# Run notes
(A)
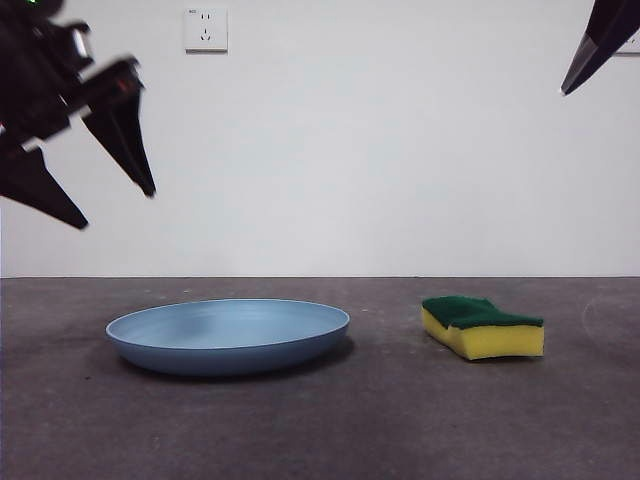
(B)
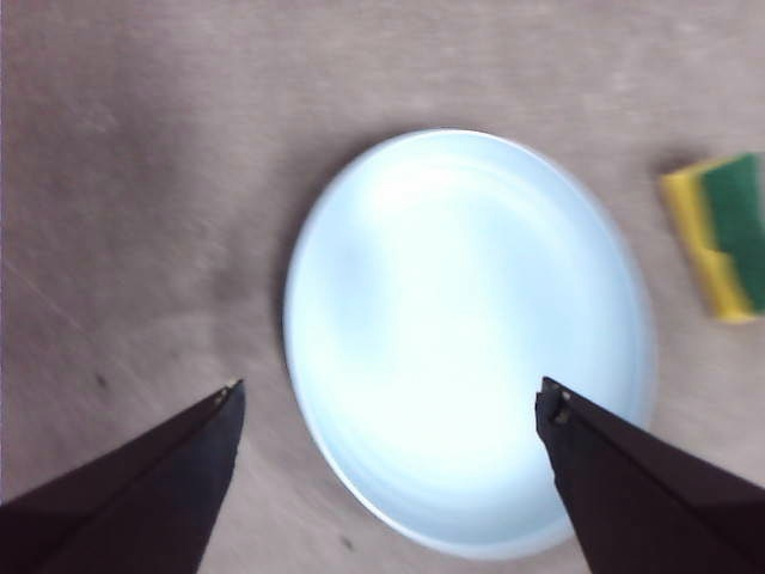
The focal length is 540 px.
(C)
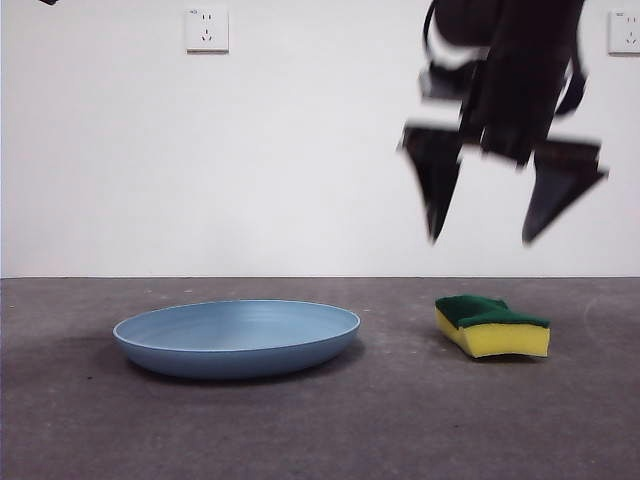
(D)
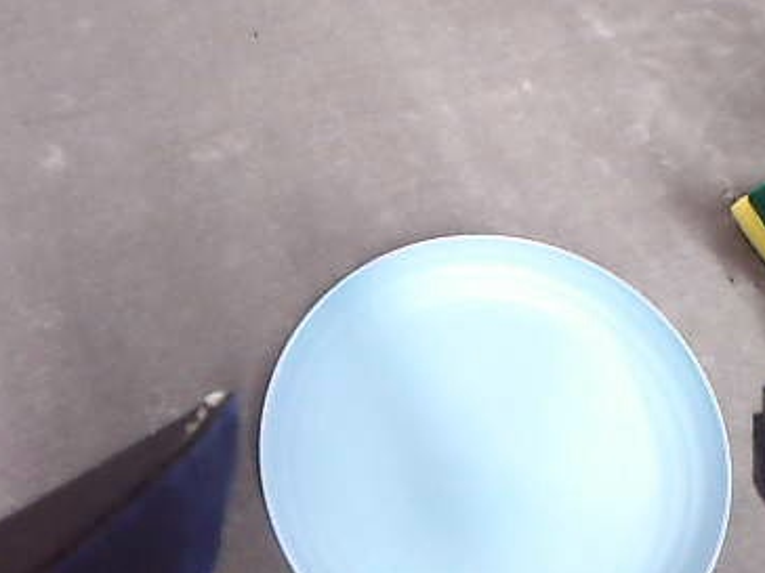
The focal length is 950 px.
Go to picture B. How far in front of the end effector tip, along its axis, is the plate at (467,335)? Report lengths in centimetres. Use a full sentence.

The forward distance from the fingertips along the gripper's axis to the plate at (467,335) is 14.7 cm.

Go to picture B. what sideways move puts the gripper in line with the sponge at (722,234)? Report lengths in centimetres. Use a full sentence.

The left-right offset of the sponge at (722,234) with respect to the end effector is 21.9 cm to the right.

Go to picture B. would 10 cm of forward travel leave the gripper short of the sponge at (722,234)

Yes.

